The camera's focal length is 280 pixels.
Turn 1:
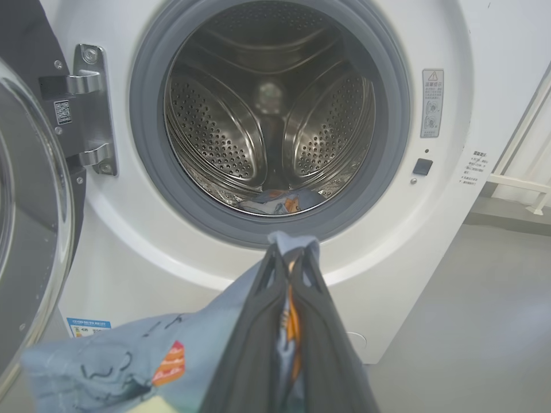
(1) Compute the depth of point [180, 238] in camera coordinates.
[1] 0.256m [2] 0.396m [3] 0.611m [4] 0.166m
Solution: [2]
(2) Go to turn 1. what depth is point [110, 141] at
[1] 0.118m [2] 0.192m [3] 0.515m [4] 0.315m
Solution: [4]
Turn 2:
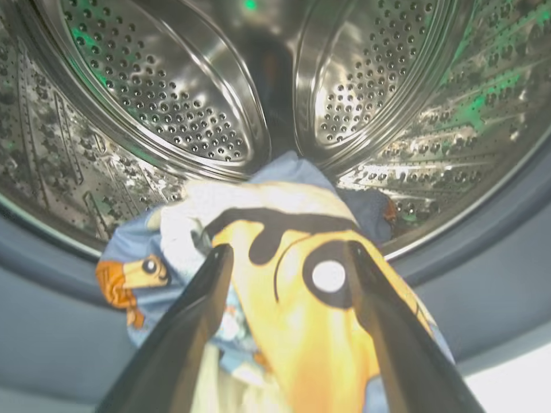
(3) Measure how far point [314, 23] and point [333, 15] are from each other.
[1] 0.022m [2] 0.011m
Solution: [1]
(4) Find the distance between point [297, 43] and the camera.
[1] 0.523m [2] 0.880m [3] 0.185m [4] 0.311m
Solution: [4]
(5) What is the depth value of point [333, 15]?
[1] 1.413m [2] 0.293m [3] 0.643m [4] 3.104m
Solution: [2]
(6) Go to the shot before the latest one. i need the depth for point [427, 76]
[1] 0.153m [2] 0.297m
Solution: [2]
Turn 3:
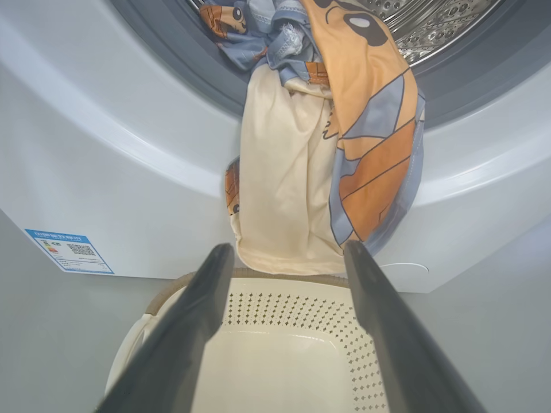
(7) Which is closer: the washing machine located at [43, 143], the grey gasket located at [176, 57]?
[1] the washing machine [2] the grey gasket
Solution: [2]
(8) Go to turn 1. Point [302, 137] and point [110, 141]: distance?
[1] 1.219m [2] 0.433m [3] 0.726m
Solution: [2]
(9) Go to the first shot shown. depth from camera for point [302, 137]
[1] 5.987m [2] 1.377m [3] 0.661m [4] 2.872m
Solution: [3]
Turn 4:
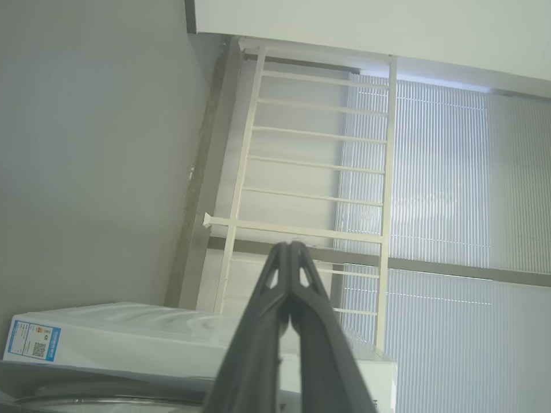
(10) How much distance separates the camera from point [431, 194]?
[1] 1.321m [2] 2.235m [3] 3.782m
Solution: [1]
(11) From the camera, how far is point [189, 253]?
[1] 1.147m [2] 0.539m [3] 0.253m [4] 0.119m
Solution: [1]
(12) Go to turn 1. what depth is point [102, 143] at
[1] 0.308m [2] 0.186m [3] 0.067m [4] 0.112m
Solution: [1]
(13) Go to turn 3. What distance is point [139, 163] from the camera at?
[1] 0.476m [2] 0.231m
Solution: [2]
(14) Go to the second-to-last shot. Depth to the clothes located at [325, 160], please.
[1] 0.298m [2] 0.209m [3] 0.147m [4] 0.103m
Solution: [2]
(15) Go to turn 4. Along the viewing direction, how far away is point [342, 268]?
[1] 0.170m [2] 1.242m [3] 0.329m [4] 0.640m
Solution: [2]
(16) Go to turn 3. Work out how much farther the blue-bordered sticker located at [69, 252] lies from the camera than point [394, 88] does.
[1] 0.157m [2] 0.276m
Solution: [1]
